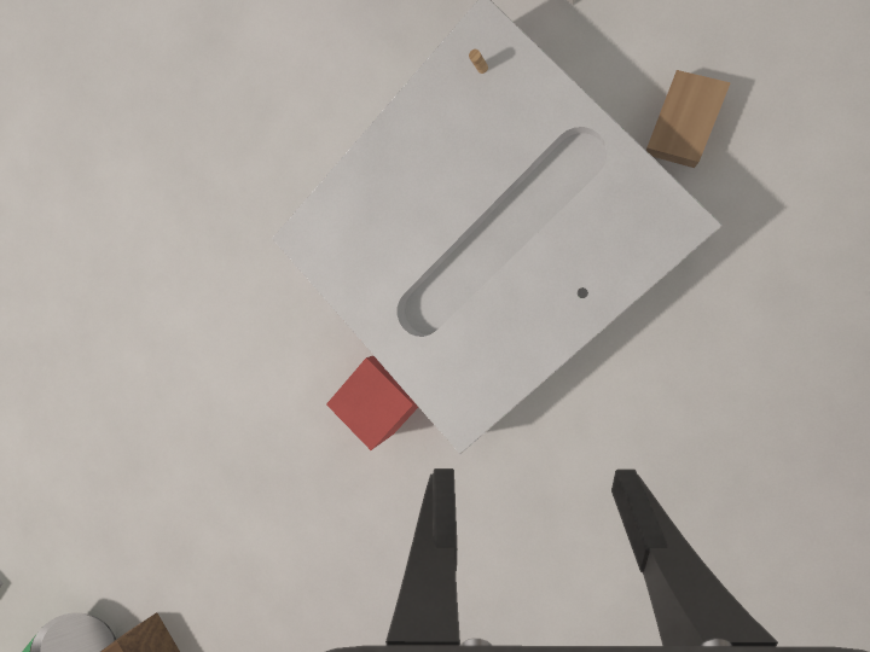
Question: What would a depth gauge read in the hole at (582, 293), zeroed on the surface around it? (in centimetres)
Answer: around 0.7 centimetres

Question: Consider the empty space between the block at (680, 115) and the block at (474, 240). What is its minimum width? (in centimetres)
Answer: around 0.5 centimetres

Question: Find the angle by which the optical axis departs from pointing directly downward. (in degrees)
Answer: around 18°

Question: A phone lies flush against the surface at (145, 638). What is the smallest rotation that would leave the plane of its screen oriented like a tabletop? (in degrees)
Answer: around 90°

